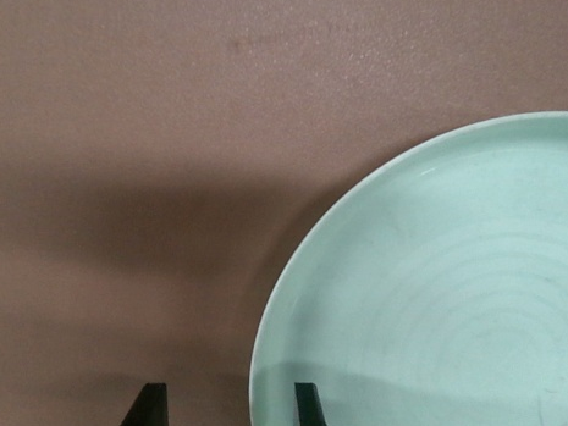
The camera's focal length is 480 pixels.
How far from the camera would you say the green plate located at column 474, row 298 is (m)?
0.169m.
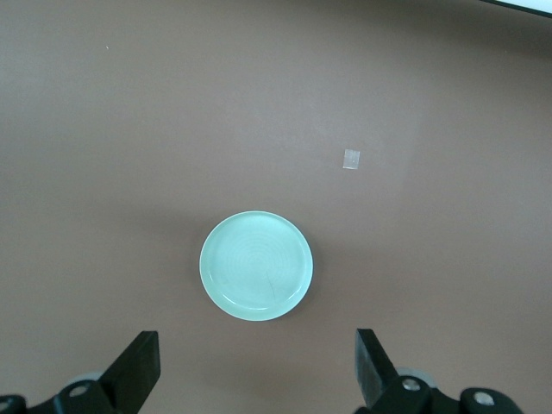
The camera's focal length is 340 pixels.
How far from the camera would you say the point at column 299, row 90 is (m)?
0.524m.
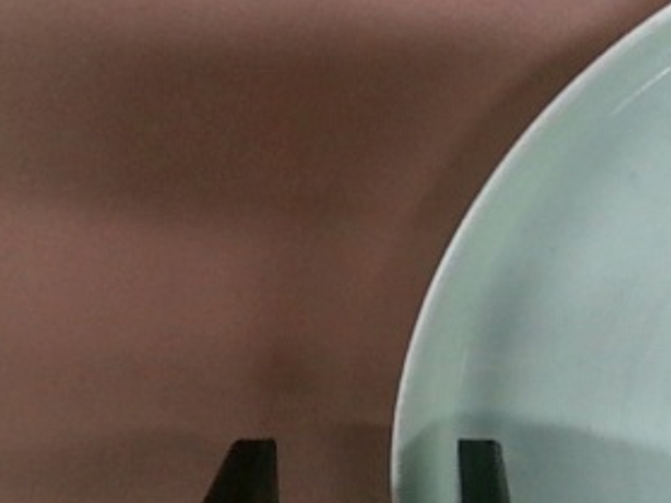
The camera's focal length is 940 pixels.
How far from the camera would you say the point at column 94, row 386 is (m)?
0.172m.
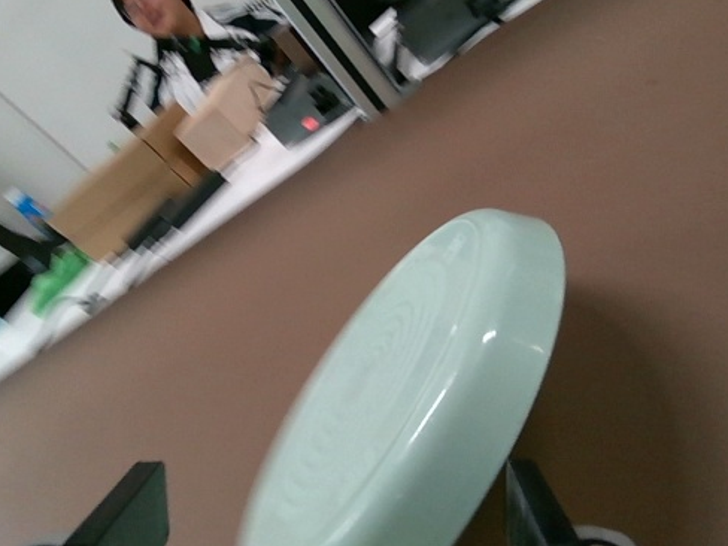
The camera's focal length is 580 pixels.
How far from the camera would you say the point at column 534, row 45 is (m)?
0.464m.
